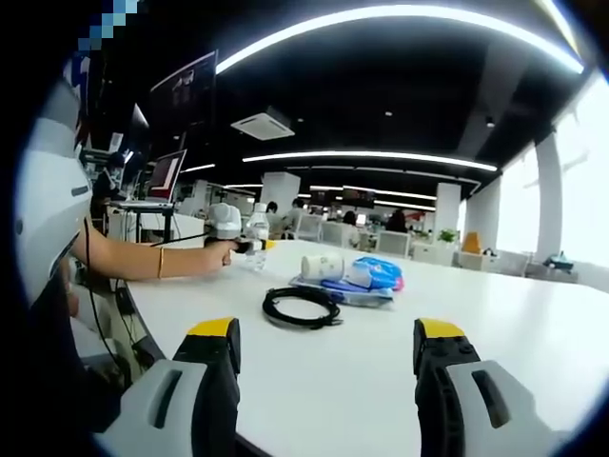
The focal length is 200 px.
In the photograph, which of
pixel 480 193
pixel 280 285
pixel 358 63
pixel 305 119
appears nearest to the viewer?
pixel 280 285

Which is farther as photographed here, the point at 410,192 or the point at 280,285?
the point at 410,192

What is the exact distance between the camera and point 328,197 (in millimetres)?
5315

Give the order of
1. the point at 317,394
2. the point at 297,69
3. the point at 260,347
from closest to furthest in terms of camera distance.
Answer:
the point at 317,394, the point at 260,347, the point at 297,69

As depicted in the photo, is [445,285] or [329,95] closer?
[445,285]

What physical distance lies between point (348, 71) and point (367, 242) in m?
2.92

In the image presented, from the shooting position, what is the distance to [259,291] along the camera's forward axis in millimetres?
381

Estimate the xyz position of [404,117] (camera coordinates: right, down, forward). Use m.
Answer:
(1.569, -2.103, 3.075)

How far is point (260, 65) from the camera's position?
82.98 inches

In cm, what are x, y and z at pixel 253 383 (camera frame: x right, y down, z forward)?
(-6.3, 14.3, 14.3)

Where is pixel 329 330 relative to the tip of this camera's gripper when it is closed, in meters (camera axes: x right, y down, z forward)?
(0.003, 0.092, 0.146)

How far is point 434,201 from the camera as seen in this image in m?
5.07

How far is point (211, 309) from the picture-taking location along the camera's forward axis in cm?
26.4

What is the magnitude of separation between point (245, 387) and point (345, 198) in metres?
5.01

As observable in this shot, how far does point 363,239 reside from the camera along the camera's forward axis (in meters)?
3.77

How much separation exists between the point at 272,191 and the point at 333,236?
106.69 inches

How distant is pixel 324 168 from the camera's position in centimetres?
561.5

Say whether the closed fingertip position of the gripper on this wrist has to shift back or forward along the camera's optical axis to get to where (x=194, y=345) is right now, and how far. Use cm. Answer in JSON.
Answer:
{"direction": "back", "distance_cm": 5.9}

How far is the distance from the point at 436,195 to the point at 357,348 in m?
5.93

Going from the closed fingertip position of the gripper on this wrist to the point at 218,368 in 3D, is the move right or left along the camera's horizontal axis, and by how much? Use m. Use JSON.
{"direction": "left", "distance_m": 0.051}

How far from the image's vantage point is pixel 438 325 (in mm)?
87

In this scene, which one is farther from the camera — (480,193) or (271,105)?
(480,193)

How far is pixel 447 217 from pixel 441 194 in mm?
676

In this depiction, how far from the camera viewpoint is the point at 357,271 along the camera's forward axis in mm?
473

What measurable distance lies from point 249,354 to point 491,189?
6207mm

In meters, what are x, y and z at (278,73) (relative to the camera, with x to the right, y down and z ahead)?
(-0.635, -2.396, 2.337)

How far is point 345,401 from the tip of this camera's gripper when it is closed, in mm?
102
